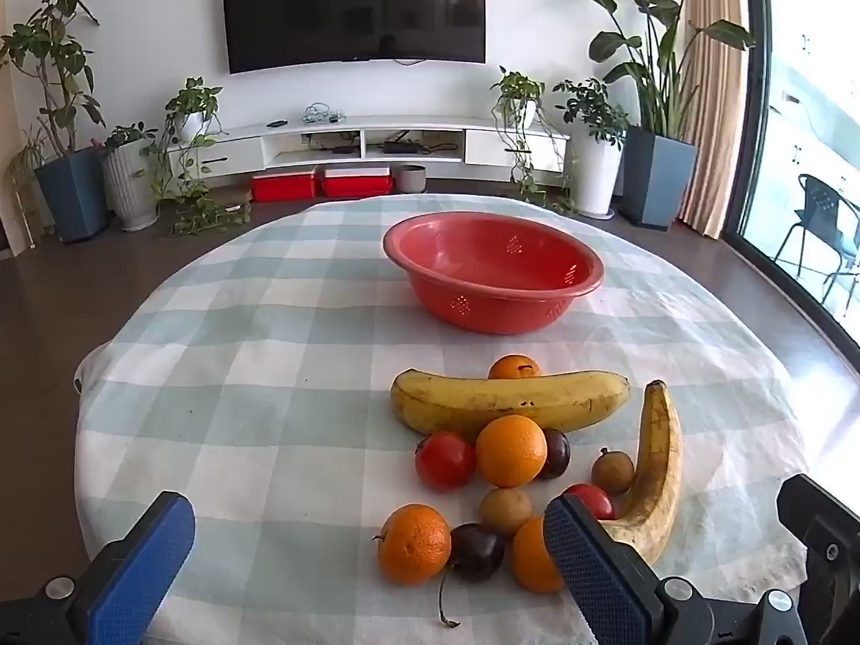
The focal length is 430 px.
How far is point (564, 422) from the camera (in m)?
0.23
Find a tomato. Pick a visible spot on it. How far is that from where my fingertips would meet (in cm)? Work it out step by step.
Where the fingertips would meet: at (365, 486), depth ≈ 13.1 cm
Tomato: at (445, 460), depth ≈ 22.1 cm
Forward = object depth - fingertip depth = 22.1 - 13.1 = 9.0 cm
Right of the fingertips ≈ 4.2 cm
Down from the fingertips ≈ 1.0 cm
Total distance = sqrt(forward^2 + right^2 + down^2) = sqrt(9.0^2 + 4.2^2 + 1.0^2) = 10.0 cm
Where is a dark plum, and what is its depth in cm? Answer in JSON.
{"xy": [475, 550], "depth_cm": 18.3}
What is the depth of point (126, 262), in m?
1.71
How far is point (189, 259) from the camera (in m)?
1.65
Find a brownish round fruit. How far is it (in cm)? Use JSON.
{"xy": [613, 470], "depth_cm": 20.8}
